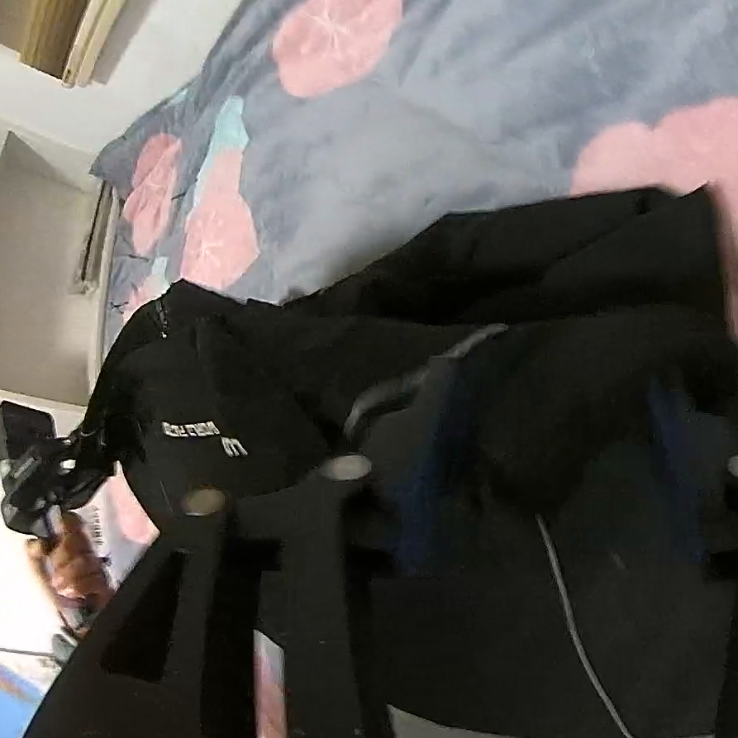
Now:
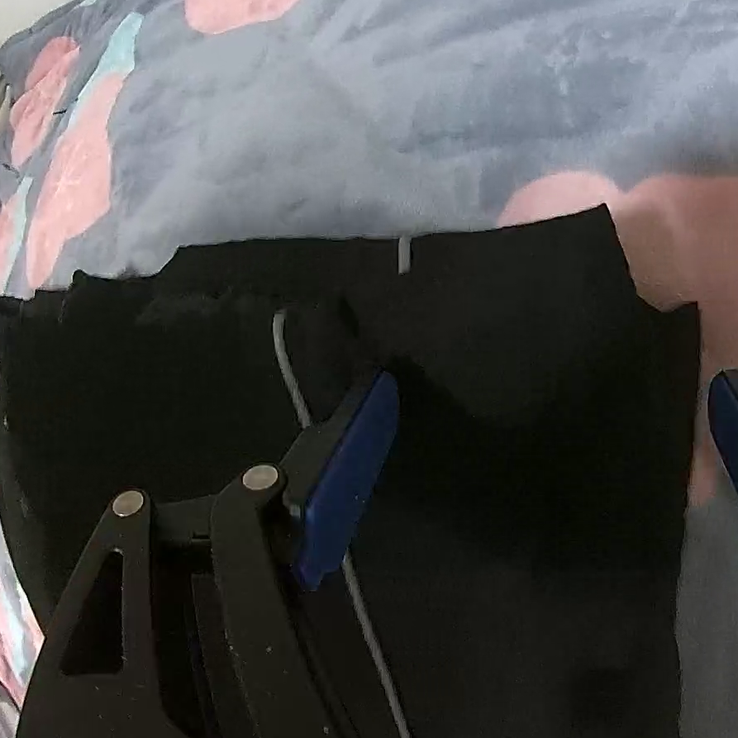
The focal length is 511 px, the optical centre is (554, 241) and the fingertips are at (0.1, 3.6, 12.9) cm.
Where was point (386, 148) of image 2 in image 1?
[484, 145]
